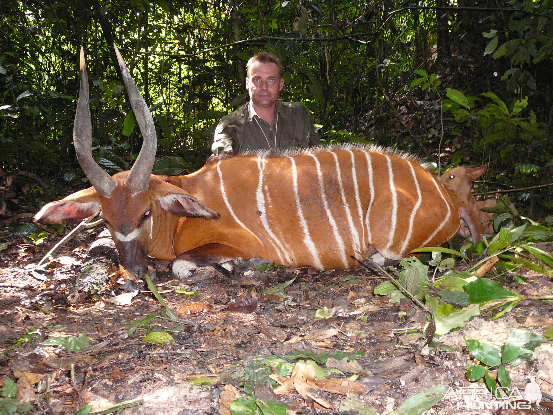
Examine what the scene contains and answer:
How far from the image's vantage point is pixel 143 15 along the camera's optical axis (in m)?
6.44

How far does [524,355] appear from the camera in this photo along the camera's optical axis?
166 cm

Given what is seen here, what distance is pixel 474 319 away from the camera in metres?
2.04

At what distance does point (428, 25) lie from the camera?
755 centimetres

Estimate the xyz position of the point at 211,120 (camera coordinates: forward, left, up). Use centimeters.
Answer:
(813, 132, 177)

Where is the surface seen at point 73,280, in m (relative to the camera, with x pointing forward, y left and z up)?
(3.04, 1.55, -0.56)

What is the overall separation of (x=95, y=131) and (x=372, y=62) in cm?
554

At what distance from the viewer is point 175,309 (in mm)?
2541

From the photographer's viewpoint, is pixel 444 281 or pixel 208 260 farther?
pixel 208 260

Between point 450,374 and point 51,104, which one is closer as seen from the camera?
point 450,374

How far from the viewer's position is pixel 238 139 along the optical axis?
16.2ft

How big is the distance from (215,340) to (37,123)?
19.6 ft

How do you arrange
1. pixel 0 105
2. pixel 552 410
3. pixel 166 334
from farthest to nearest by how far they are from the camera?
pixel 0 105
pixel 166 334
pixel 552 410

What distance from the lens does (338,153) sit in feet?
12.0

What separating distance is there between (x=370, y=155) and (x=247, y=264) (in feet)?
4.81

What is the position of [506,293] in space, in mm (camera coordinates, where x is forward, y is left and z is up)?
(2041, -1177, -440)

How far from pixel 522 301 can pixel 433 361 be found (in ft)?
2.73

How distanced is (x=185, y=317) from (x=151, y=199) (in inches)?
44.4

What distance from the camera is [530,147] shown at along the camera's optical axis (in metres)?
4.44

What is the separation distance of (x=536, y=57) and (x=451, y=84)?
3760 mm

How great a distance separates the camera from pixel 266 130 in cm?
509

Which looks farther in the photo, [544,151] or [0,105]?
[0,105]

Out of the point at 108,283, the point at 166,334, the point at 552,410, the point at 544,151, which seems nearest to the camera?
the point at 552,410
